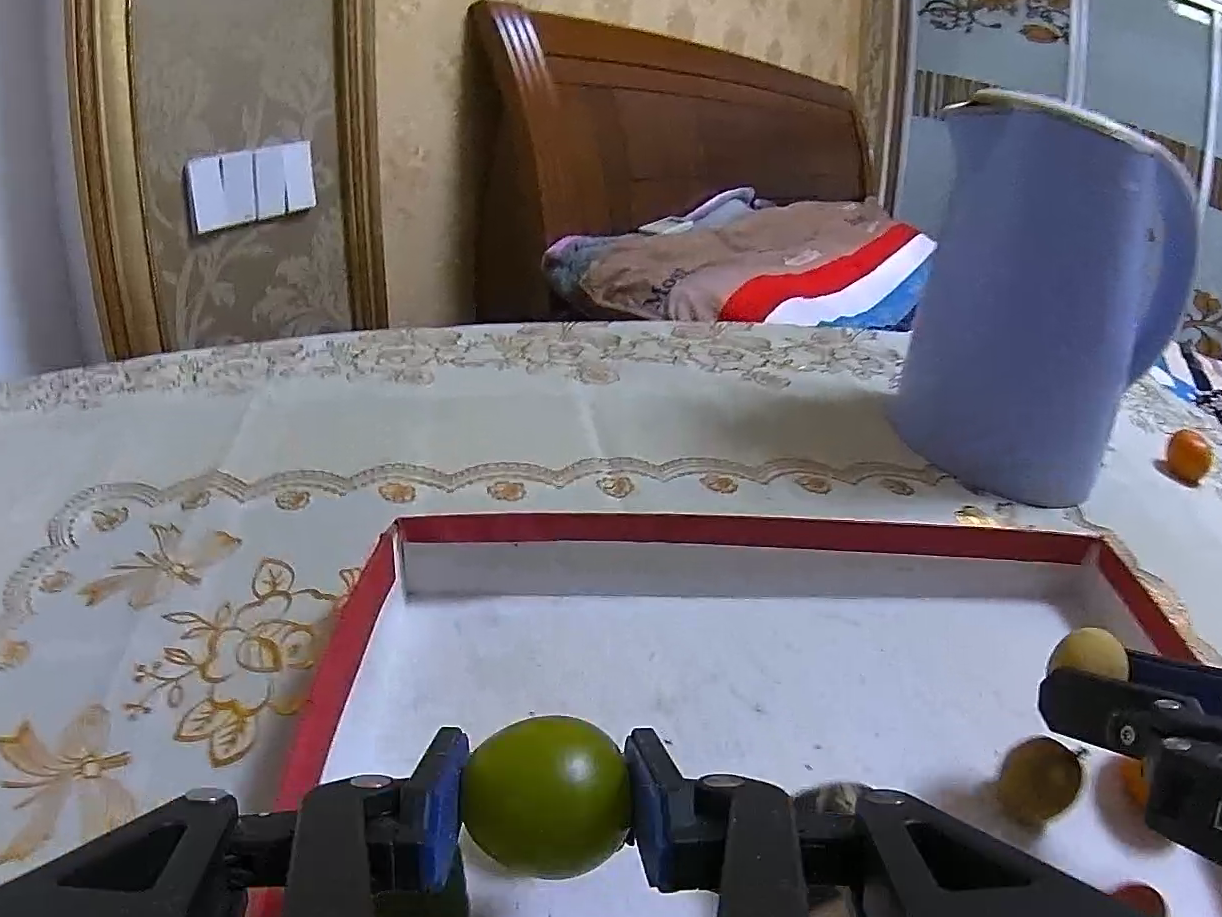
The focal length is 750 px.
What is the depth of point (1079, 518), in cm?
36.5
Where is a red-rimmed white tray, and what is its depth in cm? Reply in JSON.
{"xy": [789, 652], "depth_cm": 26.8}
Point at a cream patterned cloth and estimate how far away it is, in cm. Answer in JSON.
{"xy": [44, 607], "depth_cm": 28.1}
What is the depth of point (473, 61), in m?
0.985
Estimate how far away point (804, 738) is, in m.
0.235
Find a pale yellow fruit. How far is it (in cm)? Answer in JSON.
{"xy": [1089, 648], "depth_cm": 17.9}
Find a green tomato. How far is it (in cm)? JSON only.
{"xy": [544, 801], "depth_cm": 12.8}
